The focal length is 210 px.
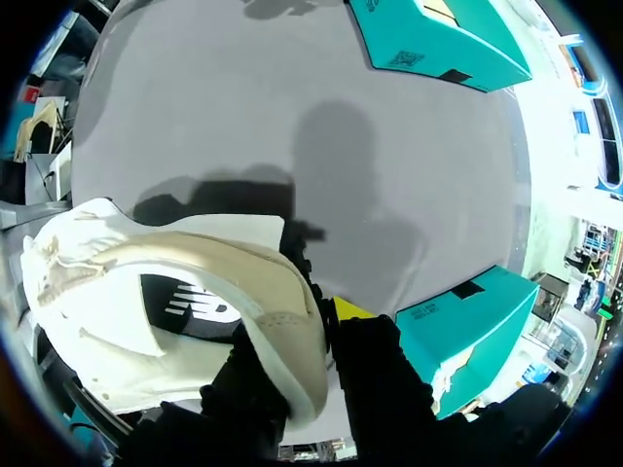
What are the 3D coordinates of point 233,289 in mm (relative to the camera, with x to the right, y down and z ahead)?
(-33, 26, 75)

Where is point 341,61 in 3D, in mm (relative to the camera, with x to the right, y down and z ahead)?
(36, -234, 229)

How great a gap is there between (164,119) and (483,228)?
58.5 cm

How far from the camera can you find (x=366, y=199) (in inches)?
10.68

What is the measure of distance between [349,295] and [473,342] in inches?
8.16

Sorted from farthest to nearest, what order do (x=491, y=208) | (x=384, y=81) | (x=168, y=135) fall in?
(x=491, y=208) → (x=384, y=81) → (x=168, y=135)

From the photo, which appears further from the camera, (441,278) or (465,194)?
(441,278)

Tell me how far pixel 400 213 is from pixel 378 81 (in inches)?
7.92

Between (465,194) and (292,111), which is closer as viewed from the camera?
(292,111)

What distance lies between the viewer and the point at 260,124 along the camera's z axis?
0.773 ft

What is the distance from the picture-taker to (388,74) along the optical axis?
23.9 centimetres

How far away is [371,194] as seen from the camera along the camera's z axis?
271 millimetres

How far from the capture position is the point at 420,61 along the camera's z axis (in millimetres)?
198

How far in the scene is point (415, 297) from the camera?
316 millimetres

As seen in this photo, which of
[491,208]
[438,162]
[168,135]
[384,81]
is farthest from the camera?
[491,208]

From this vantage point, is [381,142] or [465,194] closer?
[381,142]

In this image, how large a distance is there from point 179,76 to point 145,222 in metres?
0.230

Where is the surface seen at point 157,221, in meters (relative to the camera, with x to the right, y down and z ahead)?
(-0.233, -0.004, 0.238)

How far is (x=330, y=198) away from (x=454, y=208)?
0.218m

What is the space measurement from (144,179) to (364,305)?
39.3 centimetres

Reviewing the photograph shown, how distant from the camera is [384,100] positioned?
247mm

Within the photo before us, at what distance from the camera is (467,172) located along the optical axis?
285 mm

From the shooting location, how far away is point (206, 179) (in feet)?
0.785
